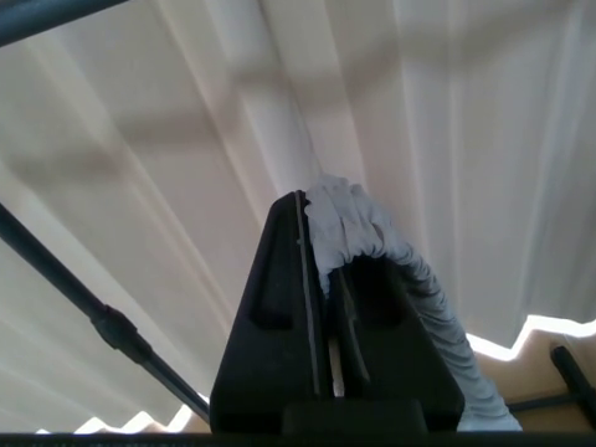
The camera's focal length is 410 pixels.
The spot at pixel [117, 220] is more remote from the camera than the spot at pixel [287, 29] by 14.0 cm.
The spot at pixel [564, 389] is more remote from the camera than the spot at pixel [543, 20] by 53.4 cm.
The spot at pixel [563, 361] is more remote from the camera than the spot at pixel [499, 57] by 52.6 cm.
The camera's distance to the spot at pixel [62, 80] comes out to 42.0 cm.
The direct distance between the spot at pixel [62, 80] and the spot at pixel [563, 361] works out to 117.8 cm.
